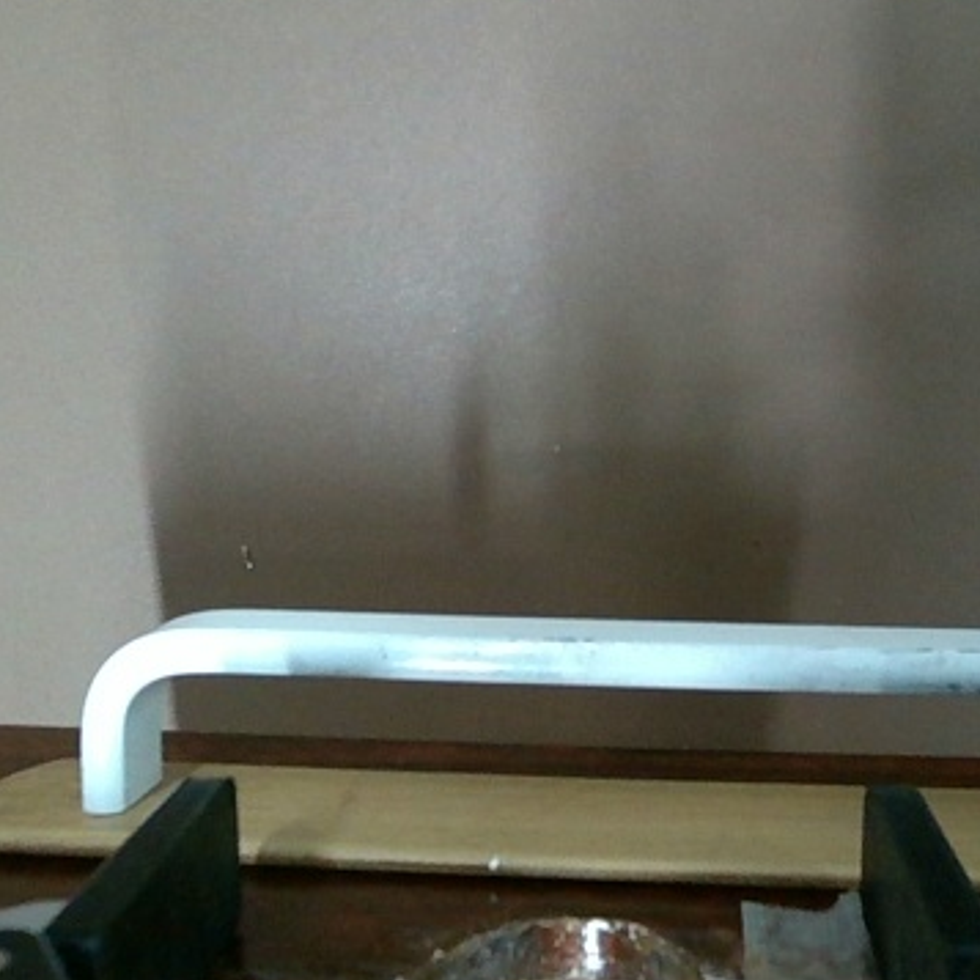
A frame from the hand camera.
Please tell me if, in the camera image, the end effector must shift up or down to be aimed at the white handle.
Shift up.

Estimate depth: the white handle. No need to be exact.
Maybe 166 millimetres.

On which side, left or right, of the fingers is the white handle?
Easy: left.

